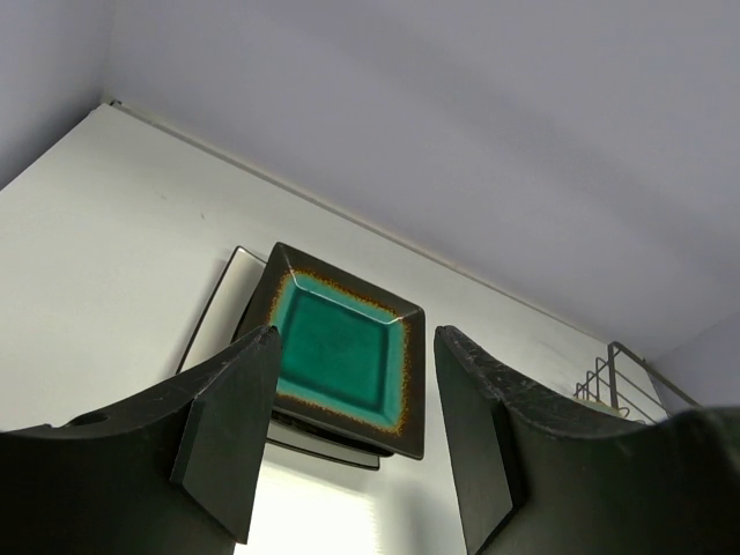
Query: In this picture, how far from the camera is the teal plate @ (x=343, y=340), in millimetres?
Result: about 481 millimetres
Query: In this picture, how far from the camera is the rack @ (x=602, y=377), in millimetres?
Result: about 836 millimetres
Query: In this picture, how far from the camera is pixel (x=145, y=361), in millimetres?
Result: about 404 millimetres
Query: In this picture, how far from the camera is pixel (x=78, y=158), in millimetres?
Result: about 514 millimetres
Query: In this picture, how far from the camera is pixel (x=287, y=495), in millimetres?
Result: about 391 millimetres
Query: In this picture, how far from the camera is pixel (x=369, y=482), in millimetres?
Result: about 440 millimetres
